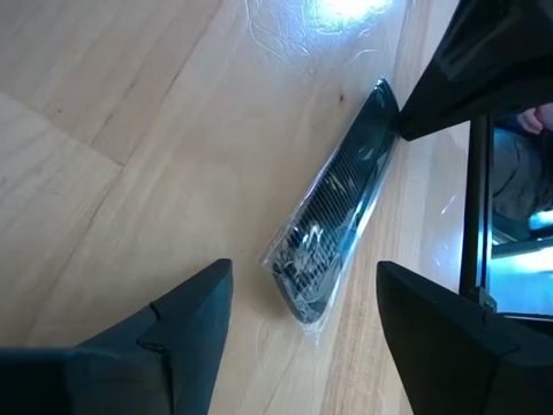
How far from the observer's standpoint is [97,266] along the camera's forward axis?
96 mm

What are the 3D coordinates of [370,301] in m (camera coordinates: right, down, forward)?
(0.042, 0.042, 0.168)

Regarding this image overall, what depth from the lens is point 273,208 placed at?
139mm

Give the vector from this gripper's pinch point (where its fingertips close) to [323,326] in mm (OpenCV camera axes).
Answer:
(11, 27, 36)

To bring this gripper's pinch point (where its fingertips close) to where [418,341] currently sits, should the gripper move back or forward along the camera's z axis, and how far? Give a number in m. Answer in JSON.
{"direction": "back", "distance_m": 0.028}

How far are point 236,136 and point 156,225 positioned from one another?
0.147ft

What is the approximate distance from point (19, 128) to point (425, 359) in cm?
10.8

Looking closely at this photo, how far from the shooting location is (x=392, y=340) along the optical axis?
95 mm

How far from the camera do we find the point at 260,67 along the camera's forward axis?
0.483 feet

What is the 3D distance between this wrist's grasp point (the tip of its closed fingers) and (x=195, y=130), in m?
0.059

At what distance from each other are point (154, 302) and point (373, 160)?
5.34 inches

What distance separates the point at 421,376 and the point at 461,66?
5.80 inches

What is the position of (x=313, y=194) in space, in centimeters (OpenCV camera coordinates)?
(1.5, -0.5, 15.2)

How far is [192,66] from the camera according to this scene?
12.7cm

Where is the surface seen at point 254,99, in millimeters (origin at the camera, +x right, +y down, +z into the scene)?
(-9, -41, 142)

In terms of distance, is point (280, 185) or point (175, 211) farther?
point (280, 185)

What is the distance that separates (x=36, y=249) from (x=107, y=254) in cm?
1.7

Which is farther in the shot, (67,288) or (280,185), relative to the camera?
(280,185)

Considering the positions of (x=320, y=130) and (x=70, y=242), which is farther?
(x=320, y=130)

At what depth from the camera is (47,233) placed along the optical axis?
91 mm

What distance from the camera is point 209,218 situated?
0.395ft

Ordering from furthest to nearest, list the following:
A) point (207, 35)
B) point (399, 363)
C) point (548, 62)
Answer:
point (548, 62) > point (207, 35) > point (399, 363)

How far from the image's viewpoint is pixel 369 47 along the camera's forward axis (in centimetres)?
20.2

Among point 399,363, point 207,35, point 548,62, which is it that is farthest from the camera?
point 548,62

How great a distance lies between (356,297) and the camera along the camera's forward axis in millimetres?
162

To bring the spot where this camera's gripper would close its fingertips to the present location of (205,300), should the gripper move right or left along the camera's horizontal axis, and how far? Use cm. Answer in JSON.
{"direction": "left", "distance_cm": 2.3}

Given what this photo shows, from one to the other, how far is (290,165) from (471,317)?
0.303 feet
